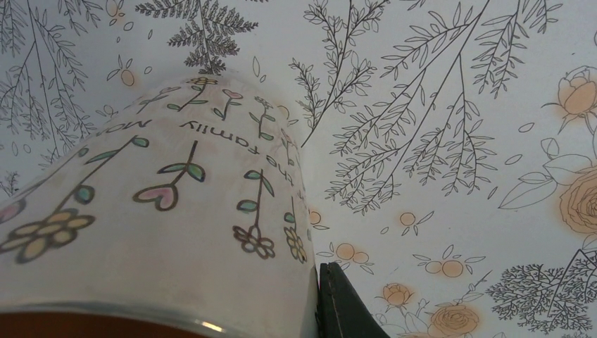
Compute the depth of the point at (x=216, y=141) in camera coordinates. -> 88 millimeters
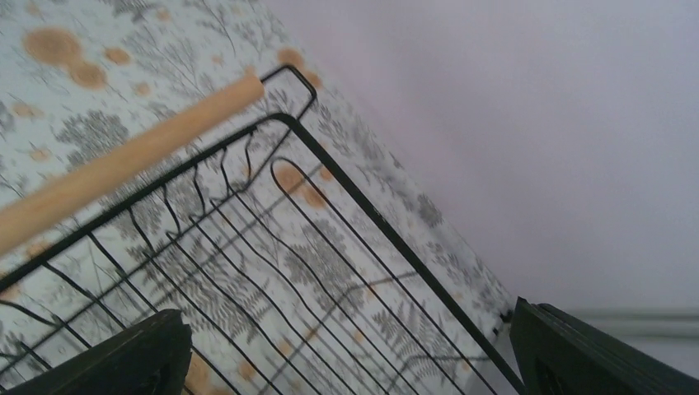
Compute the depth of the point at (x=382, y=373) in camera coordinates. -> 435 millimeters
